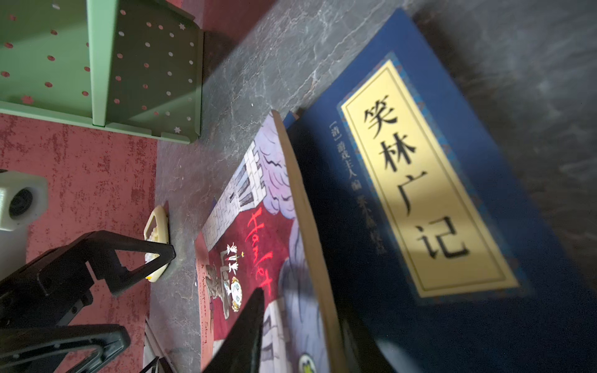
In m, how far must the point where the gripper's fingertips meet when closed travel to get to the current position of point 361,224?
0.046

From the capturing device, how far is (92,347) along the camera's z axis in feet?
0.418

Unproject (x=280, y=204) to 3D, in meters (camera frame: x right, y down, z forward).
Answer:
(-0.007, 0.010, 0.106)

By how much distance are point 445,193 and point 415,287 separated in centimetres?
3.7

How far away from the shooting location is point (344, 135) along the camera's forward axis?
4.46 inches

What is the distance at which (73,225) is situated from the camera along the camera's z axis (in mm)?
499

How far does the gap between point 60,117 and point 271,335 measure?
0.324 meters

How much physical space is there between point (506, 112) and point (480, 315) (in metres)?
0.073

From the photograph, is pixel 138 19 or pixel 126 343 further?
pixel 138 19

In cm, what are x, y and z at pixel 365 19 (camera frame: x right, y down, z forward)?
(4.5, -9.7, 13.2)

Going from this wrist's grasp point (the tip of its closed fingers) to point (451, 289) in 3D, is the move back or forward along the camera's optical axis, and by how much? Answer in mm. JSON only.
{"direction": "back", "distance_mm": 20}

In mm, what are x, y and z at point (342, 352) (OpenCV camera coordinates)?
(17, 56, 74)

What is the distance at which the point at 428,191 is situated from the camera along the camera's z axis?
0.083 m

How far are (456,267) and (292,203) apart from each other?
65 mm

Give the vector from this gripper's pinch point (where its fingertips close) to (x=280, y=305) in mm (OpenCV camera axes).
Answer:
(-7, 3, 3)

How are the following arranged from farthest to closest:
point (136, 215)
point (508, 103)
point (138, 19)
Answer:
point (136, 215) → point (138, 19) → point (508, 103)

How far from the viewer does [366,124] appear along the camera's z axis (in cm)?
10.4

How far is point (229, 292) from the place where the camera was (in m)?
0.157

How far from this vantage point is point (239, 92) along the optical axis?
249 mm

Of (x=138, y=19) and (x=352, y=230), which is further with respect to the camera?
(x=138, y=19)

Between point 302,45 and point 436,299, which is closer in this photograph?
point 436,299

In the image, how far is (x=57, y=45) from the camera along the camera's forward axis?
0.251 m

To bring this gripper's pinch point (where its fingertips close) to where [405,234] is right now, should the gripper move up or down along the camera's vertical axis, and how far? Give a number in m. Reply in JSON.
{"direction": "up", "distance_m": 0.030}

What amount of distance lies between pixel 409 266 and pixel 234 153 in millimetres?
213

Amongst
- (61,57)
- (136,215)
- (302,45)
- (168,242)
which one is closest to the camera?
(302,45)

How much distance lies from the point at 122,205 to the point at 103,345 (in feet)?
1.840

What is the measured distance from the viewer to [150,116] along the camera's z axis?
303 mm
